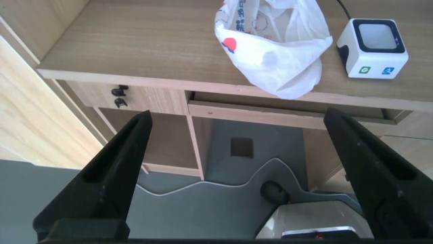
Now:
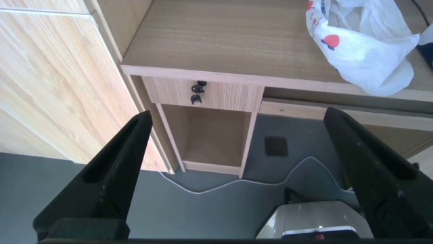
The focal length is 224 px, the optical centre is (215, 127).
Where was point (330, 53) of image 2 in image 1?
[232, 56]
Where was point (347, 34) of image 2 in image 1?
[243, 37]
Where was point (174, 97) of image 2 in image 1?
[104, 101]
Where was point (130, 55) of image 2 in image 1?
[49, 59]
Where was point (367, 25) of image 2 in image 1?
[294, 27]
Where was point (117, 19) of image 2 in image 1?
[29, 24]
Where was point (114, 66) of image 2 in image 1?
[32, 70]
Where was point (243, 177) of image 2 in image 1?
[206, 179]
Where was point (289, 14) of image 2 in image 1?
hidden
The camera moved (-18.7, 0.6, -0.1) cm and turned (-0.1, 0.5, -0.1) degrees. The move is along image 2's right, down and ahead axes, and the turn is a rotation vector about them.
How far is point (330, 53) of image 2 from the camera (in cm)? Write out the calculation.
Match in image 1: (232, 56)
Lens distortion: small
Corrected for the turn = (232, 56) rotated by (0.1, -0.5, 0.1) degrees = (230, 56)
Shift in x = 230 - 330 = -100 px
Pixels from centre = 230 - 215 = 15 px
Depth = (focal length * move right - pixels from centre * move ahead) / shift = (224 * (-18.7) - 15 * (-0.1)) / (-100) = (-4188.8 - (-1.5)) / (-100) = -4187.3 / (-100) = 41.9 cm
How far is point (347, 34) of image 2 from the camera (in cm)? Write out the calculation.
Match in image 1: (243, 37)
Lens distortion: small
Corrected for the turn = (243, 37) rotated by (0.1, -0.5, 0.1) degrees = (241, 37)
Shift in x = 241 - 347 = -106 px
Pixels from centre = 241 - 215 = 26 px
Depth = (focal length * move right - pixels from centre * move ahead) / shift = (224 * (-18.7) - 26 * (-0.1)) / (-106) = (-4188.8 - (-2.6)) / (-106) = -4186.2 / (-106) = 39.5 cm
